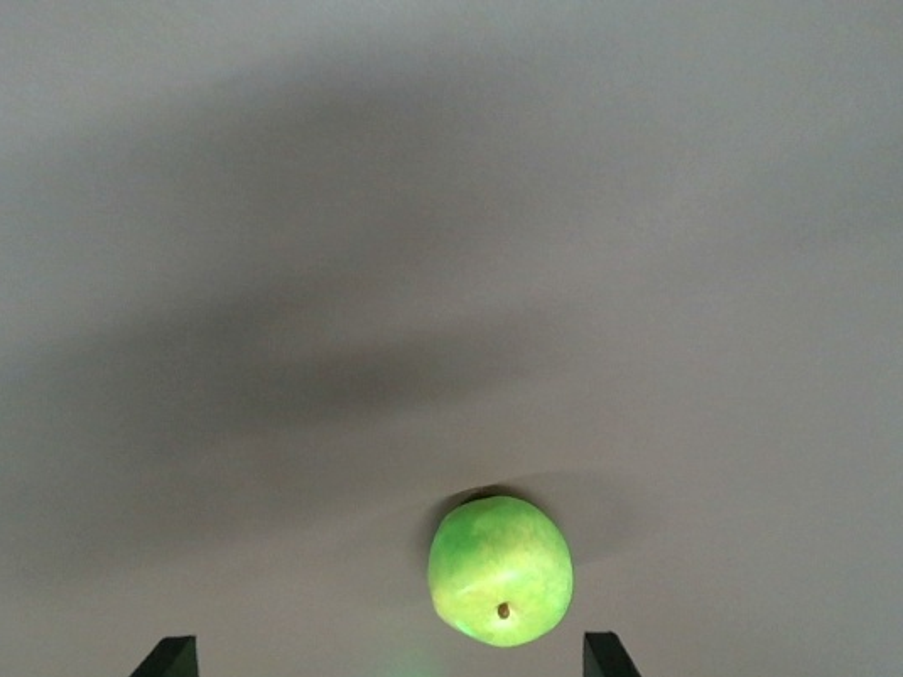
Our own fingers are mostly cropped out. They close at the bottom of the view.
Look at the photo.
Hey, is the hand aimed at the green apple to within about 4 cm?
No.
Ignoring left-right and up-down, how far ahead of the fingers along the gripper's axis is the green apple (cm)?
17.9 cm forward.
